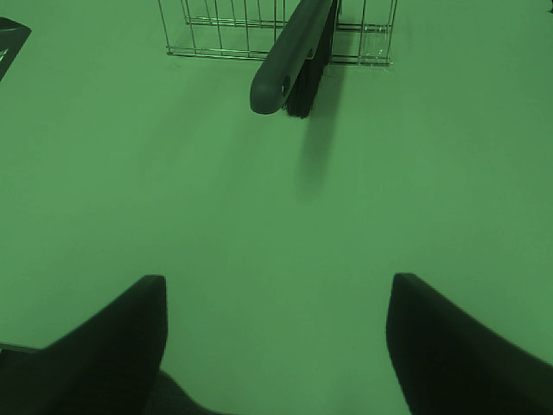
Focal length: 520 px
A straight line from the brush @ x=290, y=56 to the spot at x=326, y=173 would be 12.5 centimetres long.
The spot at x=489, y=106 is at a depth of 50.7 centimetres.
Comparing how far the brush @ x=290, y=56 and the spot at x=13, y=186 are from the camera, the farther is the spot at x=13, y=186.
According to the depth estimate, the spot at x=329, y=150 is 48.0 centimetres from the camera.
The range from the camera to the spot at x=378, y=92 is 53.3 centimetres.
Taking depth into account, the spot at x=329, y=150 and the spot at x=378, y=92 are 9.9 centimetres apart.
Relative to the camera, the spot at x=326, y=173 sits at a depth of 46.2 centimetres.
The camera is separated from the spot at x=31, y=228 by 42.4 centimetres.
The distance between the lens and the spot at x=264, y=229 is 42.3 centimetres.
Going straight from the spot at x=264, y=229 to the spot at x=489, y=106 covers 25.5 centimetres.
